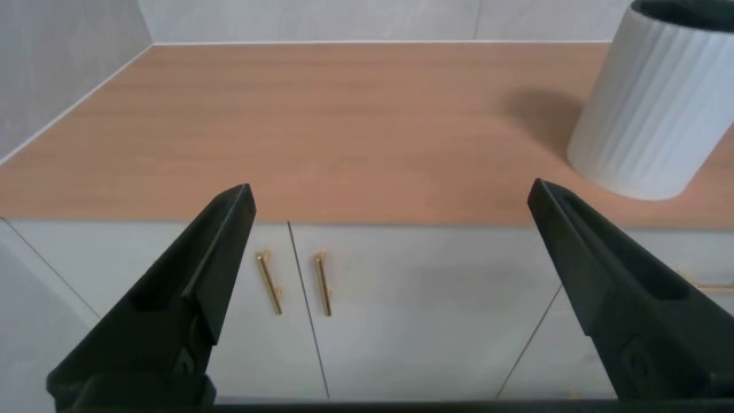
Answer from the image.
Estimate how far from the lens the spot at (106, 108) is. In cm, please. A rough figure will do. 69
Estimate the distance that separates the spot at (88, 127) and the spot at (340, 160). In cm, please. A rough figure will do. 45
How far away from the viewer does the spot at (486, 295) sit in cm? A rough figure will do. 60
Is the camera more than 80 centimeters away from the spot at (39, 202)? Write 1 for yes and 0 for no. 0
